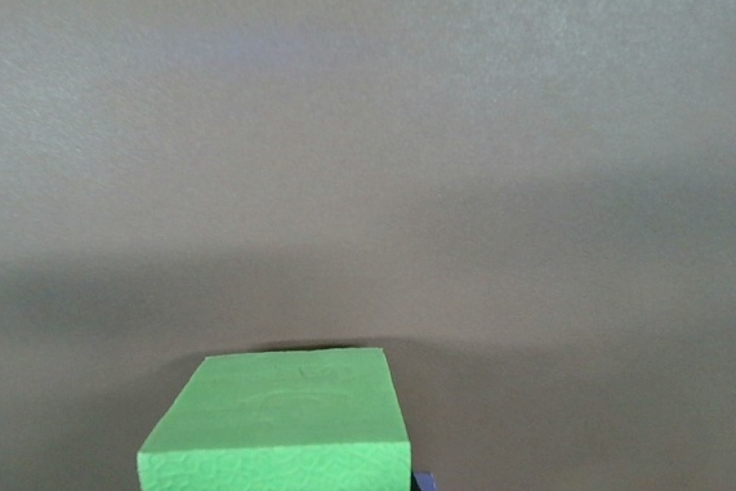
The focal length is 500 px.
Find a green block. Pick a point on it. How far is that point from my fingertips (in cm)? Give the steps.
Where the fingertips would meet: at (293, 463), depth ≈ 16.4 cm
Green block: at (273, 469), depth ≈ 11.1 cm
Ahead = object depth - fingertip depth = 11.1 - 16.4 = -5.3 cm
Right of the fingertips ≈ -0.1 cm
Down from the fingertips ≈ -1.8 cm
Total distance = √(ahead² + right² + down²) = √((-5.3)² + (-0.1)² + (-1.8)²) = 5.6 cm
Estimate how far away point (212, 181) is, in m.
0.17
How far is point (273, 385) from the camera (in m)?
0.14
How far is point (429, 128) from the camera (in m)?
0.17
